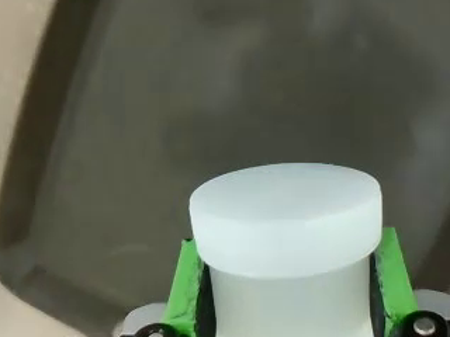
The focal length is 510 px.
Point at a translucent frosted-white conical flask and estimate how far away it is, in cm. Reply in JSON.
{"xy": [287, 232], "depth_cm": 11.7}
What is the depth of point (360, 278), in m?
0.129
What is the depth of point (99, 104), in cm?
30.3
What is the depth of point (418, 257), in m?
0.314
